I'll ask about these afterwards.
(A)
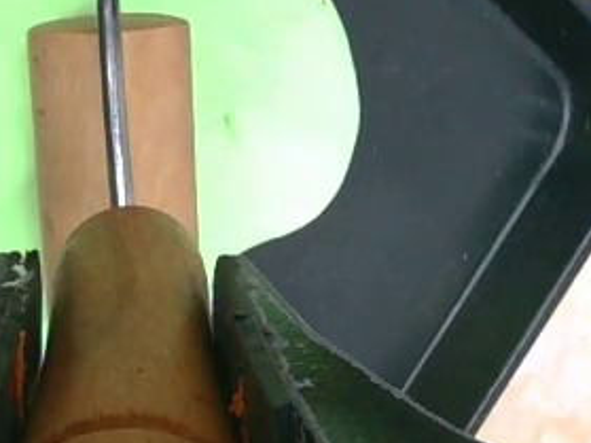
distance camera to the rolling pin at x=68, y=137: 206mm
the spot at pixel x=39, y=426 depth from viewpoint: 104mm
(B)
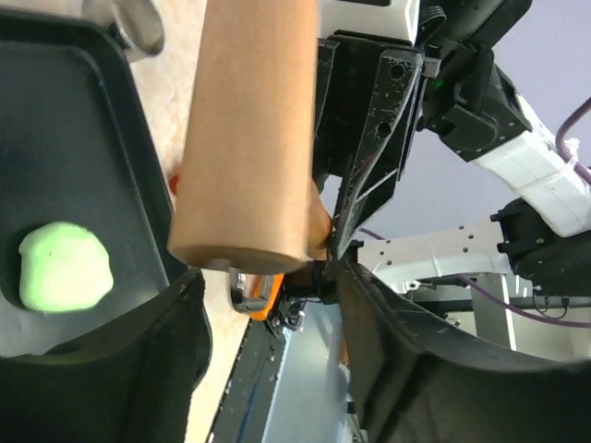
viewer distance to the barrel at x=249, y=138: 98mm
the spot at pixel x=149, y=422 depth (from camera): 79mm
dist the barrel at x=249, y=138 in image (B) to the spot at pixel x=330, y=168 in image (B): 196mm
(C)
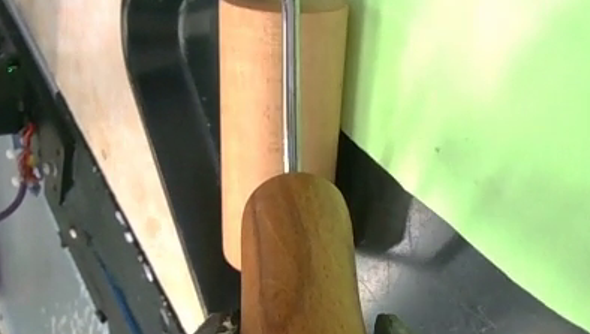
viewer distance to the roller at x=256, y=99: 202mm
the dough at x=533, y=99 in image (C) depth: 165mm
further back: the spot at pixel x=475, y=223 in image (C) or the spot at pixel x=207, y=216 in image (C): The spot at pixel x=207, y=216 in image (C)
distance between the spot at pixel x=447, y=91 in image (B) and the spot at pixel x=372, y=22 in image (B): 116mm
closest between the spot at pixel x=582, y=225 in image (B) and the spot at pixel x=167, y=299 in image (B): The spot at pixel x=167, y=299 in image (B)
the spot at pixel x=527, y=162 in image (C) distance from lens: 169mm
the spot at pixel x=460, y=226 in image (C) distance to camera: 193mm
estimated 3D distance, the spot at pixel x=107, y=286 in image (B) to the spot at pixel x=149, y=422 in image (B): 251mm
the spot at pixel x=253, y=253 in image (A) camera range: 292mm
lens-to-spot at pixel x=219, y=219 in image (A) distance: 279mm
